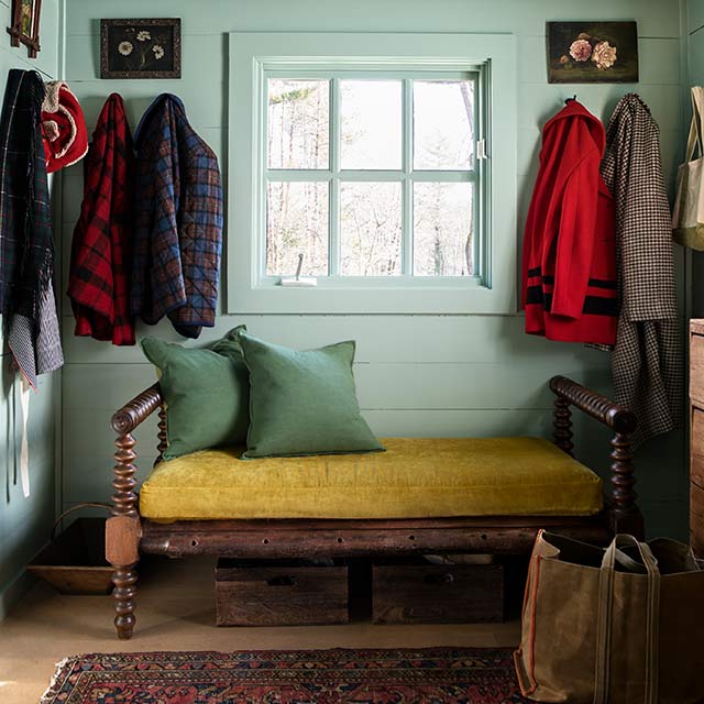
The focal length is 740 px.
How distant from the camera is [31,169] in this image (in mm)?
2508

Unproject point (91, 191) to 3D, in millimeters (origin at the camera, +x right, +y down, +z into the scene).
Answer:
(-1016, -625, 2879)

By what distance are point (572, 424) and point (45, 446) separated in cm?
216

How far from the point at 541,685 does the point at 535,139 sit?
6.80 feet

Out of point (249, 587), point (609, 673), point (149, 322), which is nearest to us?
point (609, 673)

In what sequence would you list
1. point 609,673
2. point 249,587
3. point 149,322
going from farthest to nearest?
1. point 149,322
2. point 249,587
3. point 609,673

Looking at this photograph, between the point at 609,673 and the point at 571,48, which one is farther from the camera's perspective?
the point at 571,48

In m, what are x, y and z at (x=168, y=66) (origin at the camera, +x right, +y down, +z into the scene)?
(-0.74, -1.16, 2.99)

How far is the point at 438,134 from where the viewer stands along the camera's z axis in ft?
10.3

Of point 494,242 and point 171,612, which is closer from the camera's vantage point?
point 171,612

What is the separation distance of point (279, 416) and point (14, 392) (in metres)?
0.97

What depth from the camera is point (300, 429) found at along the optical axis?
254cm

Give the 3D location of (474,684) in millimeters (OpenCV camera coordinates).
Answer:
(346, 938, 2078)

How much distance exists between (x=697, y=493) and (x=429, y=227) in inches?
60.1

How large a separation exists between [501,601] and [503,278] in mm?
1275

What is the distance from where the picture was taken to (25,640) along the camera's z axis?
2373mm

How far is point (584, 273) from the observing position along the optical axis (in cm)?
278

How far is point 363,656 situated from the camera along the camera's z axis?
2.23 m

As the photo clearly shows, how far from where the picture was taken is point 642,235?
2801mm

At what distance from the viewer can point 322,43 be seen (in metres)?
2.98

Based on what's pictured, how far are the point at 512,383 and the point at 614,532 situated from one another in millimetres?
872

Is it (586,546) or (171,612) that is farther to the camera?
(171,612)

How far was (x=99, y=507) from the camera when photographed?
3.07 meters
